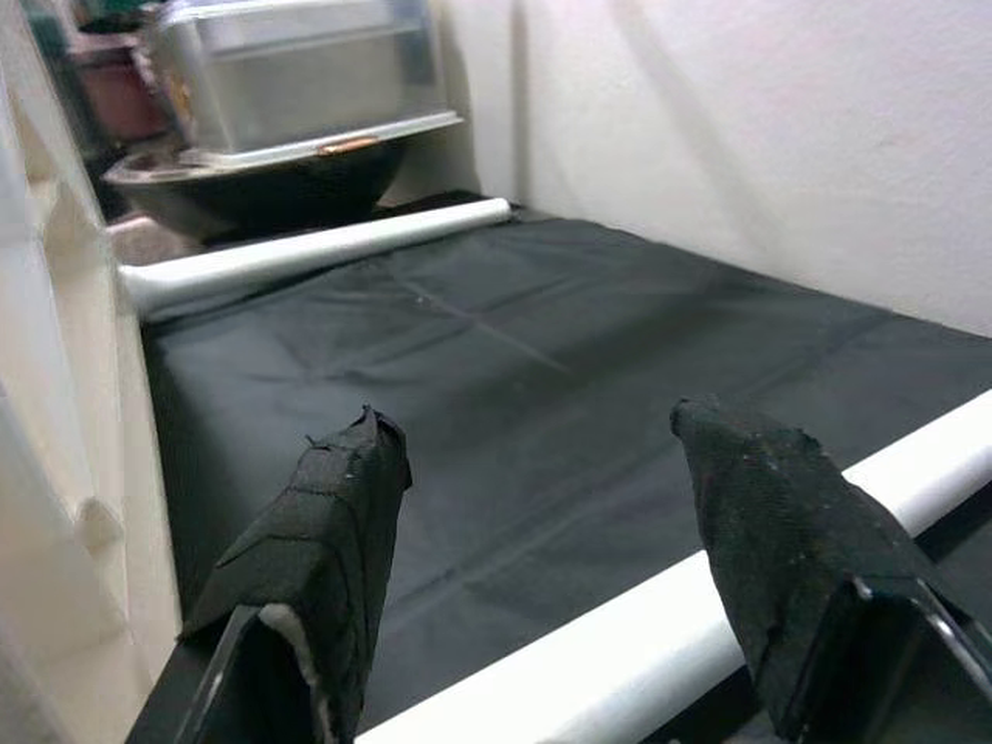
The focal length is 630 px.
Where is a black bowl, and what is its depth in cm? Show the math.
Position in the image: (211, 205)
Opposite edges: (130, 200), (387, 186)
Size in pixels = sqrt((387 - 130)**2 + (200 - 186)**2) = 257 px
Physical size ~ 34.0 cm
Depth = focal length * physical size / size in pixels = 630 * 34.0 / 257 = 83.3 cm
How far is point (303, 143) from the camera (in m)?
0.781
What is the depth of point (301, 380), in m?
0.485
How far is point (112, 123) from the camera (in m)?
0.937
